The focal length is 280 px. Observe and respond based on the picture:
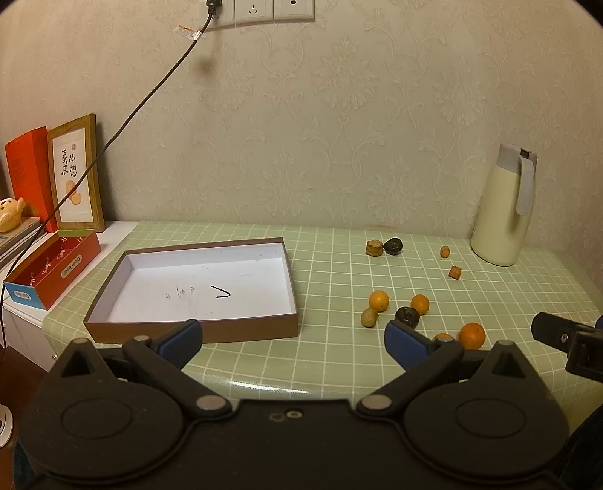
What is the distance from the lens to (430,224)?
64.9 cm

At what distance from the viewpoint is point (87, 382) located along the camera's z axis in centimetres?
5.6

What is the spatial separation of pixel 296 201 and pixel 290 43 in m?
0.374

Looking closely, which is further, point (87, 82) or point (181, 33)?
point (87, 82)

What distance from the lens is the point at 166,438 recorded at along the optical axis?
0.044m

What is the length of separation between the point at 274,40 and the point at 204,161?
0.336 m

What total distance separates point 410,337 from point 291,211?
0.588 meters

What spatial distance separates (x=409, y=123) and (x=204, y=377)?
61.4 centimetres

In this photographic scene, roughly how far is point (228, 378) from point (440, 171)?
0.605 meters

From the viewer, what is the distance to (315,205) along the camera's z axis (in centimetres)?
66.7

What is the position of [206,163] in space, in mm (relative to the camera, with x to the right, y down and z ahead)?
(-220, -223, 638)

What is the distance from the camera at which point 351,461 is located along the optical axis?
4.3 cm

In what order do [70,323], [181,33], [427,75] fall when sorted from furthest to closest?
[427,75]
[181,33]
[70,323]

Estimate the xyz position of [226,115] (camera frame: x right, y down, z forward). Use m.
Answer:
(-0.161, -0.318, 0.575)

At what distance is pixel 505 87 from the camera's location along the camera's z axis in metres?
0.436

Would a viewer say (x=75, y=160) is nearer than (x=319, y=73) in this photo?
No

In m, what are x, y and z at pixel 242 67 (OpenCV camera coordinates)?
(-0.119, -0.413, 0.513)

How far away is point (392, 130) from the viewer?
21.68 inches

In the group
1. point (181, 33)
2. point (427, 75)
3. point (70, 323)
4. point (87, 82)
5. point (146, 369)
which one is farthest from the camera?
point (87, 82)

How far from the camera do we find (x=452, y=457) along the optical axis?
38 mm

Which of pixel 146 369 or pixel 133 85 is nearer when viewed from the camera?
pixel 146 369

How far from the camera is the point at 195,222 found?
2.367 feet

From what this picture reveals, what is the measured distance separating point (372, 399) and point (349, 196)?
0.617m
